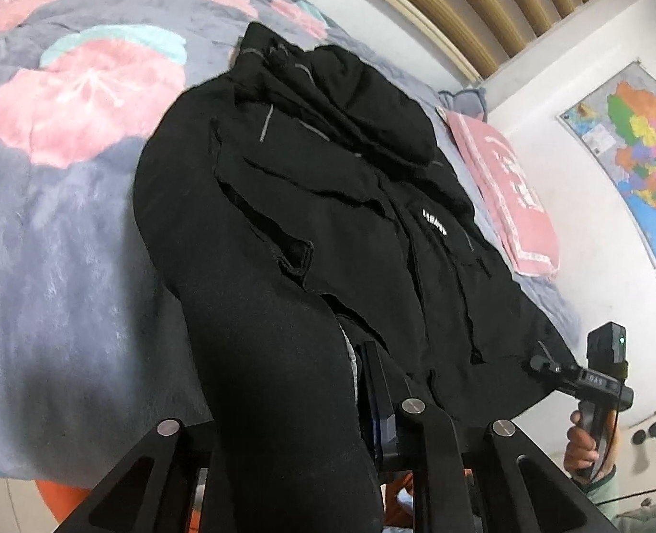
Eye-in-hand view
- pink pillow position in the image: [507, 202]
- nearer the camera, the spot at [202, 216] or the spot at [560, 119]: the spot at [202, 216]
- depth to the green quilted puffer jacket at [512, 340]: no green quilted puffer jacket visible
